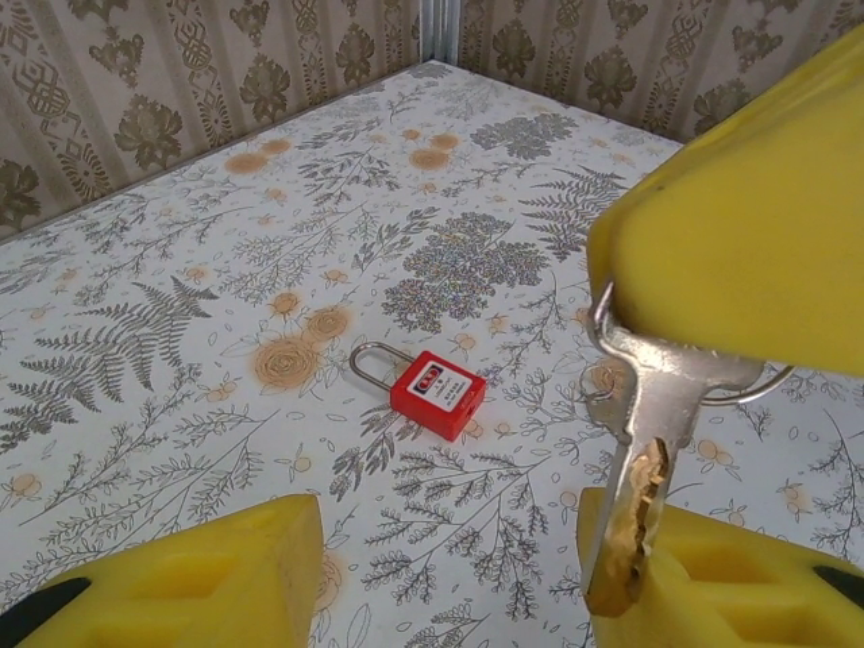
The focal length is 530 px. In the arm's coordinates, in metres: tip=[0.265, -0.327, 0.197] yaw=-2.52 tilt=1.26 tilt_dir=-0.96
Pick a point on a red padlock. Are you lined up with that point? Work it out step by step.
Red padlock: at (439, 392)
Going straight down, the gripper lands: below the picture
Error right in the picture ≈ 0.002 m
Error up in the picture ≈ 0.152 m
Picture right, in the arm's axes = (cos(yaw), sin(yaw)) = (cos(-2.52), sin(-2.52)) = (-0.813, -0.582)
Picture up, in the arm's axes = (-sin(yaw), cos(yaw)) = (0.582, -0.813)
Move = error right × picture right + error up × picture up = 0.002 × (-0.813, -0.582) + 0.152 × (0.582, -0.813) = (0.087, -0.125) m
Target = tip + move = (0.265, -0.327) + (0.087, -0.125) = (0.352, -0.452) m
Distance to move = √(0.087² + (-0.125)²) = 0.152 m
Lined up (within 0.02 m)? 0.152 ≥ 0.02, so no
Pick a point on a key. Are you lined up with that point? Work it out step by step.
Key: at (645, 447)
Going straight down, the gripper lands: below the picture
Error right in the picture ≈ 0.023 m
Error up in the picture ≈ -0.007 m, ignoring height (the point only appears above the landing spot because of the viewpoint)
Picture right, in the arm's axes = (cos(yaw), sin(yaw)) = (cos(-2.52), sin(-2.52)) = (-0.813, -0.582)
Picture up, in the arm's axes = (-sin(yaw), cos(yaw)) = (0.582, -0.813)
Move = error right × picture right + error up × picture up = 0.023 × (-0.813, -0.582) + (-0.007) × (0.582, -0.813) = (-0.023, -0.008) m
Target = tip + move = (0.265, -0.327) + (-0.023, -0.008) = (0.242, -0.335) m
Distance to move = √((-0.023)² + (-0.008)²) = 0.024 m
Lined up (within 0.02 m)? 0.024 ≥ 0.02, so no
